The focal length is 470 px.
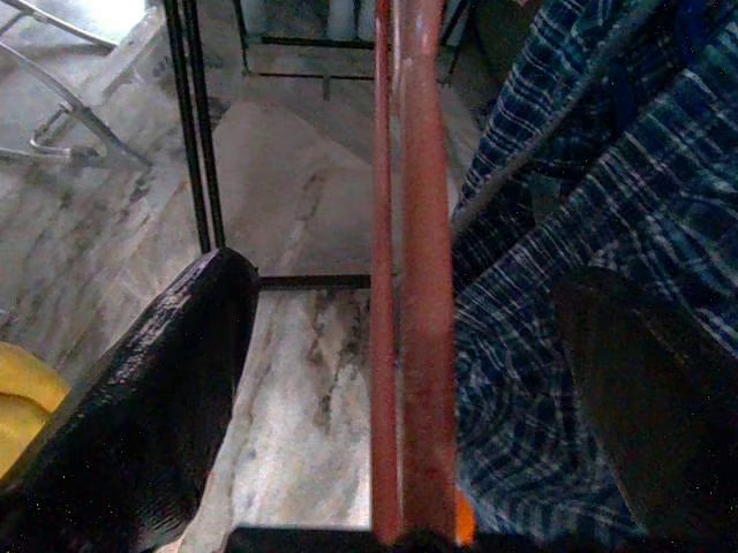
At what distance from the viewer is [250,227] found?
2.981 feet

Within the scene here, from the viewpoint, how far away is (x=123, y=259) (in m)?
0.85

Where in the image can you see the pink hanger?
(409,288)

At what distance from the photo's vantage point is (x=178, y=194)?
36.76 inches

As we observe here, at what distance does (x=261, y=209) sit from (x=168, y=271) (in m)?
0.21

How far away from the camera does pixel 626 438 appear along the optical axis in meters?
0.08

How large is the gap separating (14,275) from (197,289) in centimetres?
94.4

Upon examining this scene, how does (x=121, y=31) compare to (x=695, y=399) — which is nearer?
(x=695, y=399)

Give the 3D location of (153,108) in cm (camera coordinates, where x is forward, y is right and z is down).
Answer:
(103.9, -48.1, -36.6)

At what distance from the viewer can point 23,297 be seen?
2.602ft

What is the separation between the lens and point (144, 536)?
0.06 metres

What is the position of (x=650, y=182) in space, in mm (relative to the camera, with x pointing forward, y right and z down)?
(172, 105, -33)

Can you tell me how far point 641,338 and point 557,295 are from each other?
27 millimetres

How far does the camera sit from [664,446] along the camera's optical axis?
7.0 centimetres

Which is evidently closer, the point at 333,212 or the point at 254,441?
the point at 254,441

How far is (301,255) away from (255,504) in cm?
43.1

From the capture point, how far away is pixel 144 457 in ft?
0.20

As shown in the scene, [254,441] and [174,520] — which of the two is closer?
[174,520]
